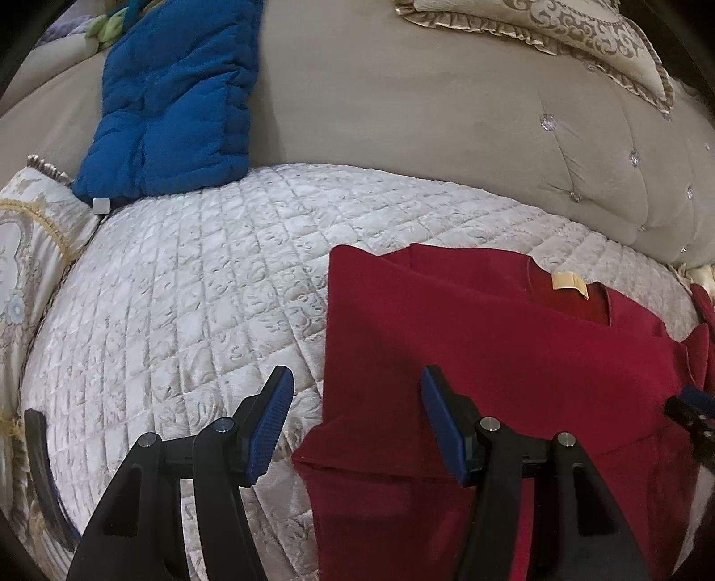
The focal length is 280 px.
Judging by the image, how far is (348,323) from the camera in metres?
0.149

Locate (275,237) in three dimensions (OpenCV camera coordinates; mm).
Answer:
(-81, -61, 257)

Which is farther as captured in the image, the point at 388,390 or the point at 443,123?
the point at 443,123

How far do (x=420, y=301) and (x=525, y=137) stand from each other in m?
0.304

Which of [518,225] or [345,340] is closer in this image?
[345,340]

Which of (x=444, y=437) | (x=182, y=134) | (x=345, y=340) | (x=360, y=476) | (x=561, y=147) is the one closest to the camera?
(x=444, y=437)

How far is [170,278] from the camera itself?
8.90 inches

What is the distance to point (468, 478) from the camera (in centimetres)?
6.1

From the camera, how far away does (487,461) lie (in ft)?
0.201

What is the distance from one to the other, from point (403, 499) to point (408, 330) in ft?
0.295

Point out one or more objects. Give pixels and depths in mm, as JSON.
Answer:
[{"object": "blue padded cushion", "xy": [174, 98], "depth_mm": 277}, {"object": "headboard", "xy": [477, 97], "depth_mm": 260}]

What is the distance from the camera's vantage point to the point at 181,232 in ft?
0.907

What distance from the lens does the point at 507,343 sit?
146 millimetres

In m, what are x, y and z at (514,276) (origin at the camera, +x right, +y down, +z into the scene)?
(0.132, -0.020, 0.204)

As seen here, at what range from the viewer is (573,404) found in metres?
0.124

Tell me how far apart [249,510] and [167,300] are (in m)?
0.191

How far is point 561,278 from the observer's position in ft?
0.681

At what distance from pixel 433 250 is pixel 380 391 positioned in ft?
0.441
